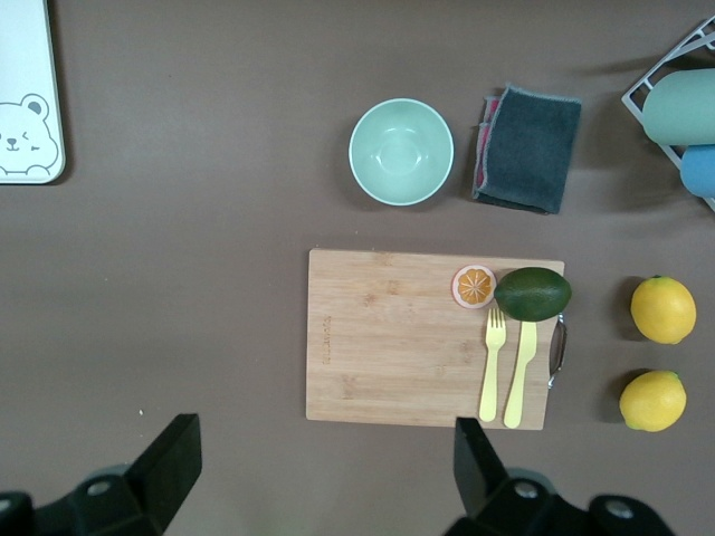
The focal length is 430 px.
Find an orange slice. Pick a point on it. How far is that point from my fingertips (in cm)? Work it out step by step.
Where the fingertips would meet: pixel (331, 427), depth ≈ 16.4 cm
Orange slice: pixel (475, 281), depth ≈ 55.5 cm
Ahead = object depth - fingertip depth = 55.5 - 16.4 = 39.1 cm
Right of the fingertips ≈ 15.8 cm
Down from the fingertips ≈ -4.4 cm
Straight-line distance = sqrt(ahead^2 + right^2 + down^2) = sqrt(39.1^2 + 15.8^2 + (-4.4)^2) = 42.4 cm
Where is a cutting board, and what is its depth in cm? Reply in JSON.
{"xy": [398, 354], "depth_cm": 57.9}
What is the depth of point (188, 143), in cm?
55.4
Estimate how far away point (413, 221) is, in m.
0.563
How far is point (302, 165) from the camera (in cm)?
55.5
